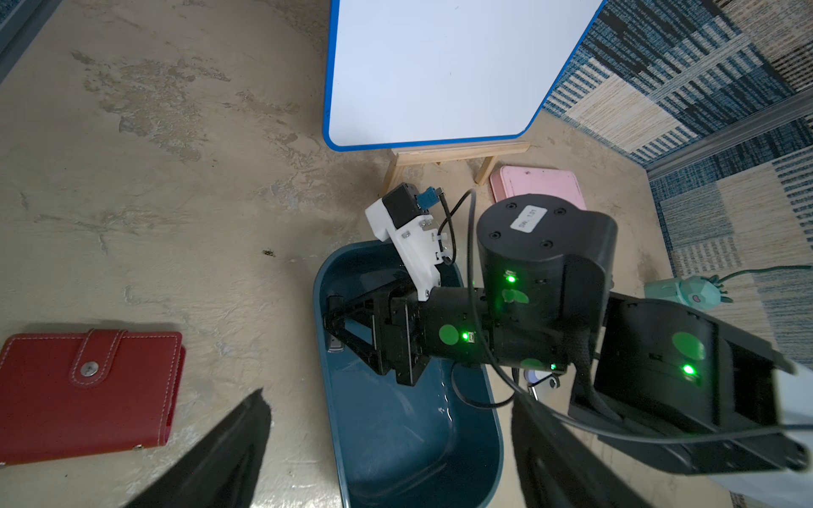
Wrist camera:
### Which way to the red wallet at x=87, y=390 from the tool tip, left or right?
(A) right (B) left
(B) left

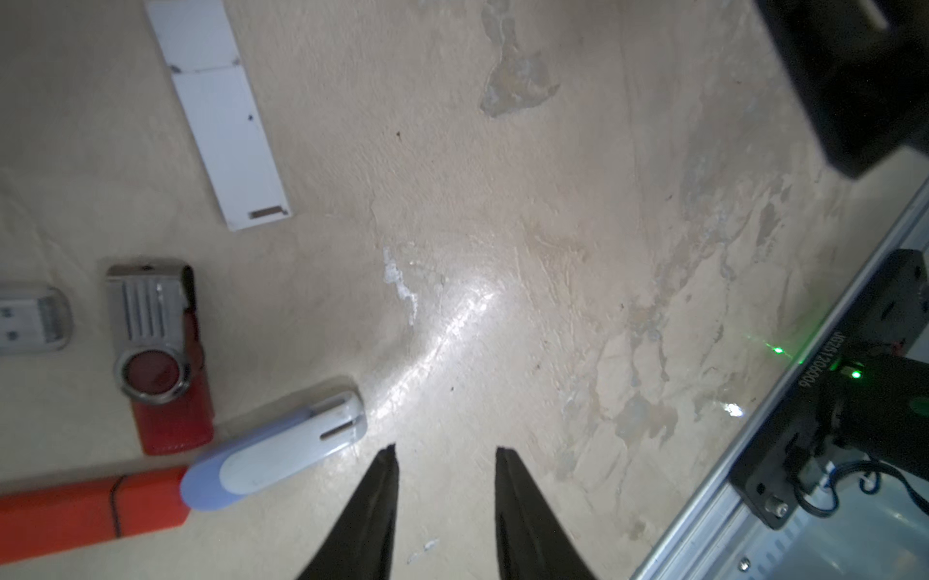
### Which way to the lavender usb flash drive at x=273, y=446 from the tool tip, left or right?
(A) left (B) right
(A) left

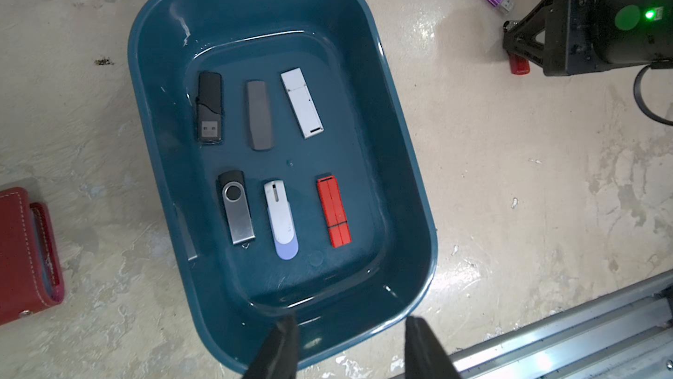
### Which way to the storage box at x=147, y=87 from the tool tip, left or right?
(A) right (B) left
(B) left

